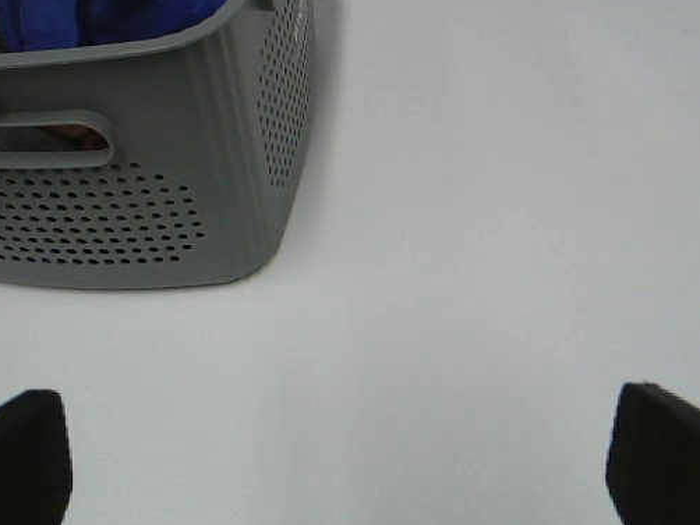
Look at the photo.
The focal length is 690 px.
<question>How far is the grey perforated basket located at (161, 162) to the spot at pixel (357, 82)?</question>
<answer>About 273 mm.</answer>
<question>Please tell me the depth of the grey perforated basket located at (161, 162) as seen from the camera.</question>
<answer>About 369 mm.</answer>
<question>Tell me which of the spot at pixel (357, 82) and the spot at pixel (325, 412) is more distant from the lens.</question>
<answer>The spot at pixel (357, 82).</answer>
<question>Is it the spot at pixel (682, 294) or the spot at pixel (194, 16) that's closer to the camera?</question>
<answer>The spot at pixel (682, 294).</answer>
